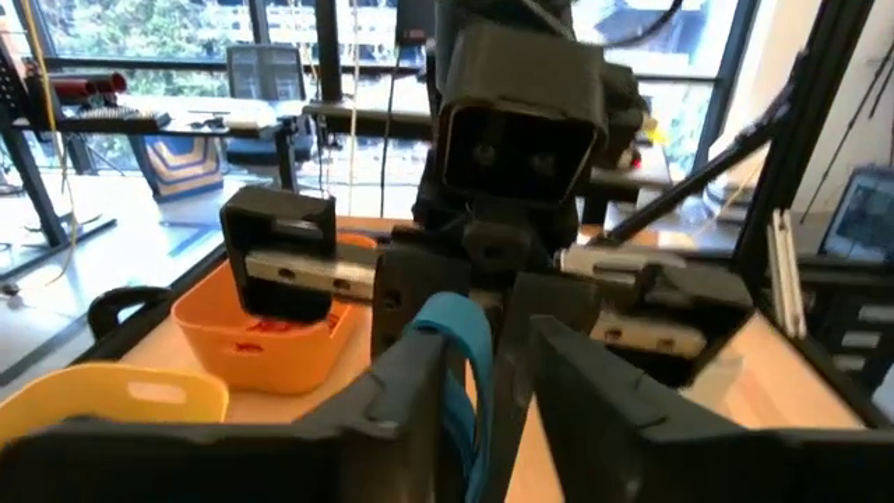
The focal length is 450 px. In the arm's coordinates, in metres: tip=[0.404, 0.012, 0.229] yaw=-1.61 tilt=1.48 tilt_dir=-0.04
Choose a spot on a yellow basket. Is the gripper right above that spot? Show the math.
Yellow basket: at (116, 391)
Spot straight below the gripper: (483, 453)
Offset right in the picture ≈ -0.258 m
Offset up in the picture ≈ 0.169 m
Picture right, in the arm's axes = (cos(yaw), sin(yaw)) = (cos(-1.61), sin(-1.61)) = (-0.039, -0.999)
Picture up, in the arm's axes = (-sin(yaw), cos(yaw)) = (0.999, -0.039)
Move = offset right × picture right + offset up × picture up = -0.258 × (-0.039, -0.999) + 0.169 × (0.999, -0.039) = (0.179, 0.251) m
Target = tip + move = (0.404, 0.012) + (0.179, 0.251) = (0.583, 0.263) m
Distance to move = √(0.179² + 0.251²) = 0.308 m
Lined up (within 0.02 m)? 0.308 ≥ 0.02, so no
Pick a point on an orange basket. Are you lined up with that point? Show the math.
Orange basket: at (268, 355)
Spot straight below the gripper: (483, 453)
Offset right in the picture ≈ -0.163 m
Offset up in the picture ≈ 0.223 m
Picture right, in the arm's axes = (cos(yaw), sin(yaw)) = (cos(-1.61), sin(-1.61)) = (-0.039, -0.999)
Picture up, in the arm's axes = (-sin(yaw), cos(yaw)) = (0.999, -0.039)
Move = offset right × picture right + offset up × picture up = -0.163 × (-0.039, -0.999) + 0.223 × (0.999, -0.039) = (0.229, 0.154) m
Target = tip + move = (0.404, 0.012) + (0.229, 0.154) = (0.633, 0.166) m
Distance to move = √(0.229² + 0.154²) = 0.276 m
Lined up (within 0.02 m)? 0.276 ≥ 0.02, so no
